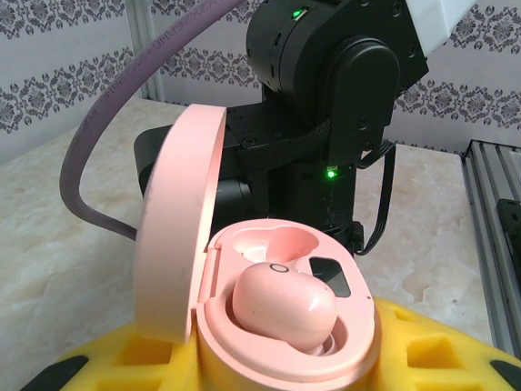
What is the length of the earbud seen at (282, 303) at its widest or tallest, whichever is longer in millimeters? Leave out the unit. 22
What's the depth of the small display seen at (325, 269) in this frame in millimeters? Leave out the unit. 91
How wide must the gripper open to fit around the earbud seen at (282, 303) in millimeters? Leave out the unit. 14
The earbud seen at (282, 303) is how far from the camera in millimeters? Leave out the unit. 70
